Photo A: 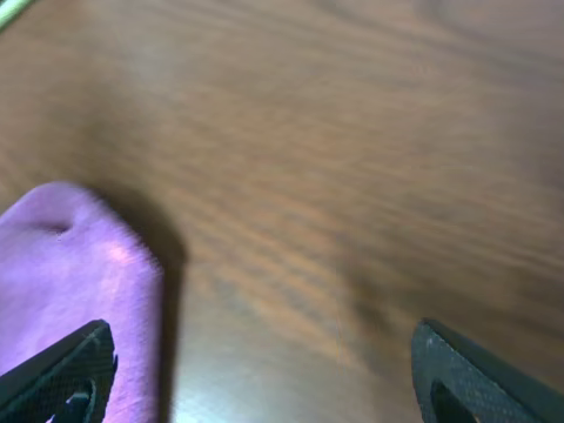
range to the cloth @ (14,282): 0.225 metres
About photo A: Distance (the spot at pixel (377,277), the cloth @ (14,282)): 0.217 metres
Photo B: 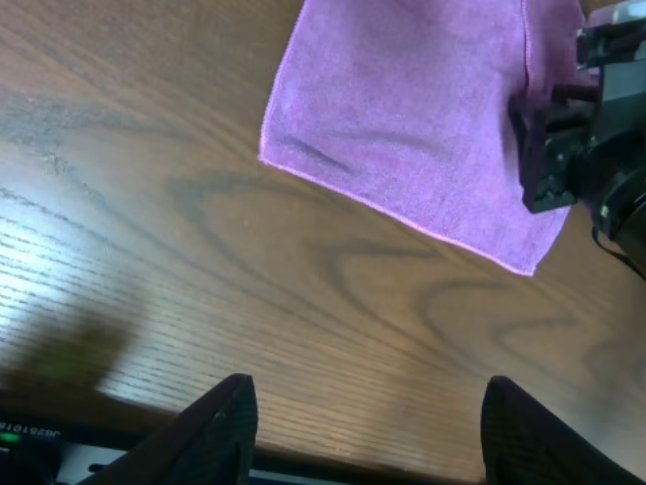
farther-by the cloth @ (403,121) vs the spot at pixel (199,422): 0.265 metres
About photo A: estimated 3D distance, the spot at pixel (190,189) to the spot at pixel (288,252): 0.079 metres
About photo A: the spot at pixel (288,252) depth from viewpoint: 0.221 metres
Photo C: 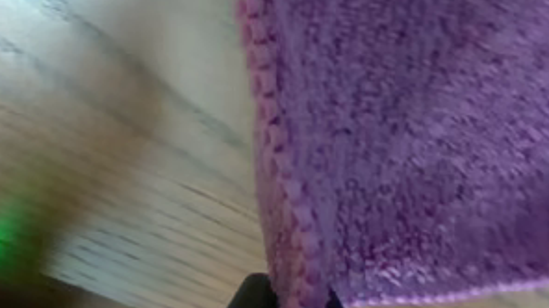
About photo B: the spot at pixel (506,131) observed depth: 0.366 metres
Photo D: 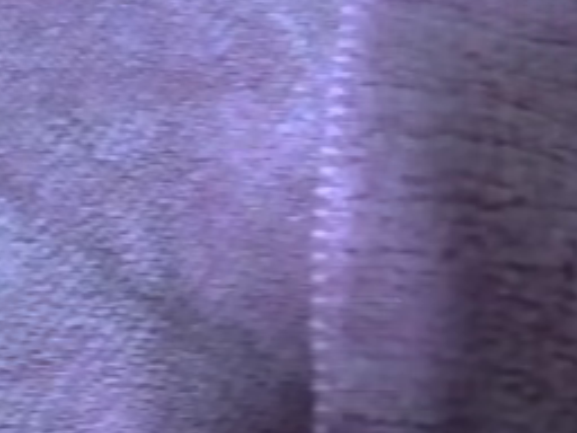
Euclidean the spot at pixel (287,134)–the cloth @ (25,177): 0.038 metres
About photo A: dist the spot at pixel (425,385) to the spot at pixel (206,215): 0.177 metres
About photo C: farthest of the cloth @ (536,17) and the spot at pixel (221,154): the spot at pixel (221,154)
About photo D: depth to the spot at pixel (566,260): 0.104 metres
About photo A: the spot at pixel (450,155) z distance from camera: 0.227 metres
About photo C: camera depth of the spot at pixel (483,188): 0.157 metres
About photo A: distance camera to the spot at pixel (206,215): 0.240 metres
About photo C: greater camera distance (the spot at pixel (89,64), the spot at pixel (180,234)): the spot at pixel (180,234)
